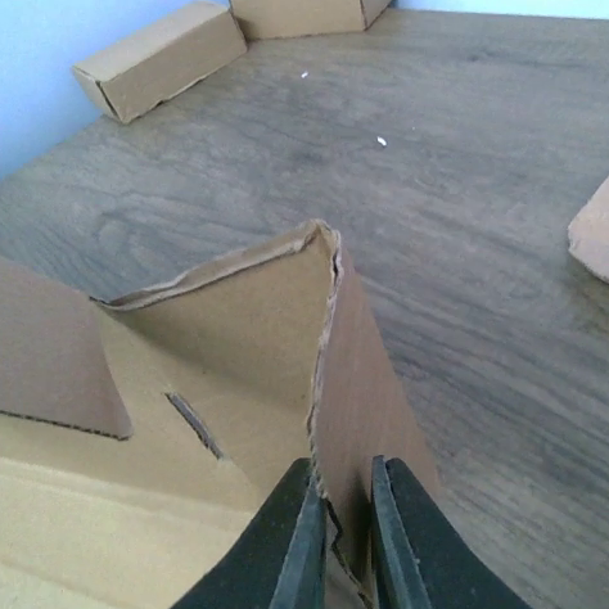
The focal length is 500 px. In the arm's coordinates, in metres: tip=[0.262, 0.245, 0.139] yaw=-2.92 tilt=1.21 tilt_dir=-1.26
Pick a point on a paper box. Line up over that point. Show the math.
Paper box: at (91, 496)
Where the gripper would land: (347, 488)
Offset right in the picture ≈ -0.145 m
Offset up in the picture ≈ 0.053 m
Picture right, in the arm's axes = (cos(yaw), sin(yaw)) = (cos(-2.92), sin(-2.92)) = (-0.976, -0.220)
Picture up, in the arm's axes = (-sin(yaw), cos(yaw)) = (0.220, -0.976)
Move = offset right × picture right + offset up × picture up = -0.145 × (-0.976, -0.220) + 0.053 × (0.220, -0.976) = (0.153, -0.020) m
Target = tip + move = (0.262, 0.245) + (0.153, -0.020) = (0.415, 0.225) m
Length of the move = √(0.153² + (-0.020)²) = 0.154 m
Lined up before the move (within 0.02 m)? 0.154 ≥ 0.02, so no
